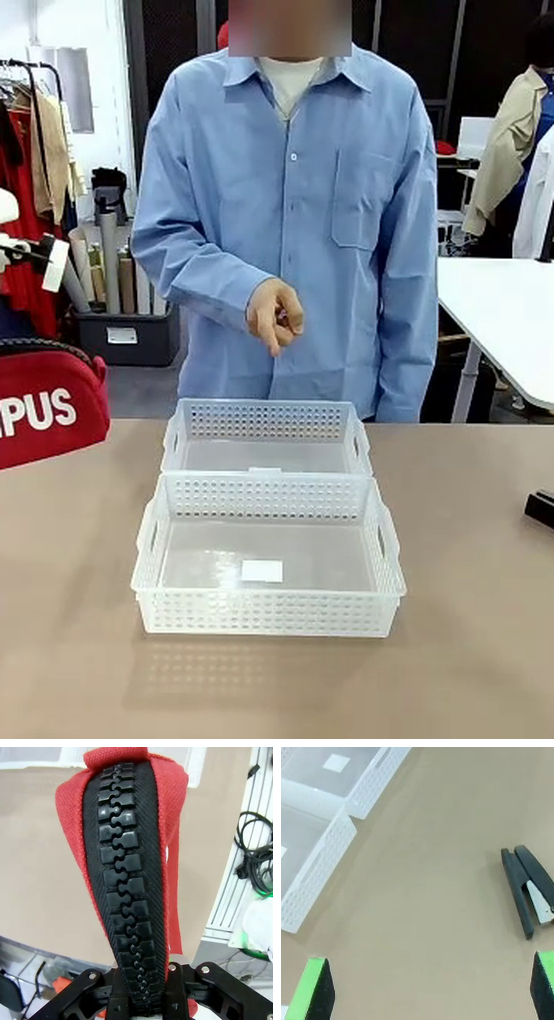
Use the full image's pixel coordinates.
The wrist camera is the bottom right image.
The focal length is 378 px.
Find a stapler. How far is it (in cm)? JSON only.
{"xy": [535, 891], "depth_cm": 45.7}
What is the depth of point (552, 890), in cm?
44.8
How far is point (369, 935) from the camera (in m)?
0.517
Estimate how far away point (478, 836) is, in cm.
54.2
